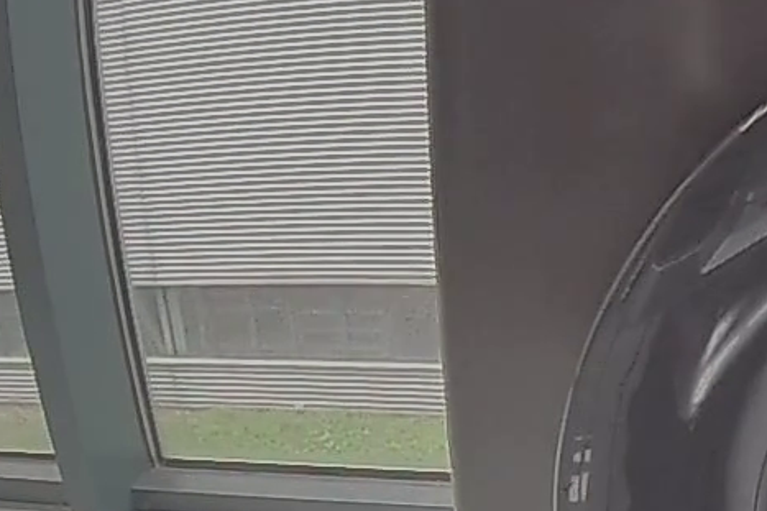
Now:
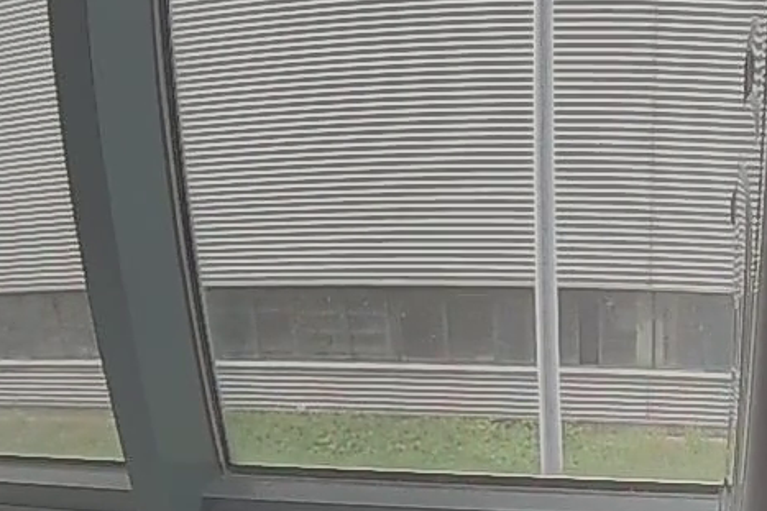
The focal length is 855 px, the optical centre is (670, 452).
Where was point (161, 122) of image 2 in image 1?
[87, 125]
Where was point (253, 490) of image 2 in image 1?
[179, 483]
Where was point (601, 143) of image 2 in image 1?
hidden
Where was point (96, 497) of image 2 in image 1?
[32, 488]
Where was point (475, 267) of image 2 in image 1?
[381, 265]
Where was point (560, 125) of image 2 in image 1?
hidden
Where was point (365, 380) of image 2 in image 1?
[282, 376]
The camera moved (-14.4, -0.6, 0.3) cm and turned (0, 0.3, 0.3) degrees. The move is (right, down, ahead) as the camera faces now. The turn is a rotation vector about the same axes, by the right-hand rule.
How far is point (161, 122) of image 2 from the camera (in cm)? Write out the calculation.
Same point in image 1: (87, 125)
Lens distortion: too large to triangulate
Depth by eye ≈ 102.1 cm
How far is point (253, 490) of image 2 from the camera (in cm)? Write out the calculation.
Same point in image 1: (179, 483)
Lens distortion: too large to triangulate
Depth by eye ≈ 123.5 cm
